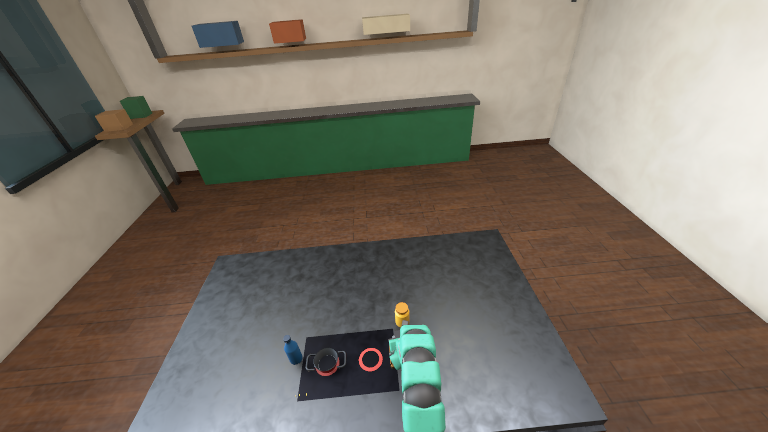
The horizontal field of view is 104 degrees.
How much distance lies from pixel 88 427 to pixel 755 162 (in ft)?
16.74

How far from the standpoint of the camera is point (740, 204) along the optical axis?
2406 millimetres

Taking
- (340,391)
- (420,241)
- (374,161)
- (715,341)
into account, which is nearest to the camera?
(340,391)

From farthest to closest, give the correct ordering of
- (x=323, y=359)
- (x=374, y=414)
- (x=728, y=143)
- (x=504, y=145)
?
(x=504, y=145)
(x=728, y=143)
(x=323, y=359)
(x=374, y=414)

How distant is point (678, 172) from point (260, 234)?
4317mm

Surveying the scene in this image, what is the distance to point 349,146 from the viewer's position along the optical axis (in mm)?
4386

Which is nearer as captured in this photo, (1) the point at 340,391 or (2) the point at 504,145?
(1) the point at 340,391

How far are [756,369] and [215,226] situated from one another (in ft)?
16.28

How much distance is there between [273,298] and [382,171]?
10.211ft

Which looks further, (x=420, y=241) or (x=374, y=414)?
(x=420, y=241)

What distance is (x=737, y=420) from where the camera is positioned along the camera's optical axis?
6.028ft

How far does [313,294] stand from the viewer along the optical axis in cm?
173.6

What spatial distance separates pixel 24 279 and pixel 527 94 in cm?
600.3

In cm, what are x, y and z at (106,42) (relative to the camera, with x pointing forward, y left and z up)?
(370.0, 336.8, 210.5)

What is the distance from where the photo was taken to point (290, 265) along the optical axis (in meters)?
1.93

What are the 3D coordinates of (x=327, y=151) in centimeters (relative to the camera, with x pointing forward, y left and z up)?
(440.9, 81.7, 93.3)

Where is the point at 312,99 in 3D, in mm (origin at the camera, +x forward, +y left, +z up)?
(4268, 1001, 1631)

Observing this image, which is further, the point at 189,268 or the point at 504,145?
the point at 504,145

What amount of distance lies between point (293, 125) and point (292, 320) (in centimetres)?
319.1

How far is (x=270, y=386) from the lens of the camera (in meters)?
1.34

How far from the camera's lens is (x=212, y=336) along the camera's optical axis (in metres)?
1.56

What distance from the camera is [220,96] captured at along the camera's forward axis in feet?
13.65

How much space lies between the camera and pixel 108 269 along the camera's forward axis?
10.674 feet
